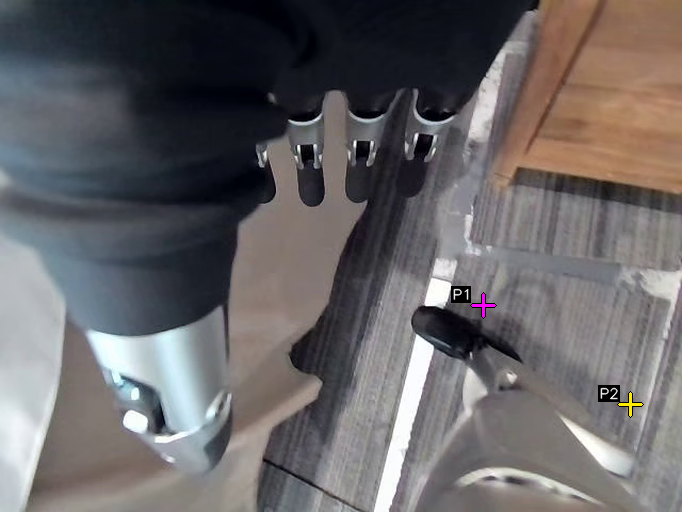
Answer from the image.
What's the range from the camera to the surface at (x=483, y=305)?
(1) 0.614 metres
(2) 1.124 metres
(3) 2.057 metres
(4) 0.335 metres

1

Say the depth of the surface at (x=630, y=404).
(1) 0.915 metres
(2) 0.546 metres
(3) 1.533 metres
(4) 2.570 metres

2

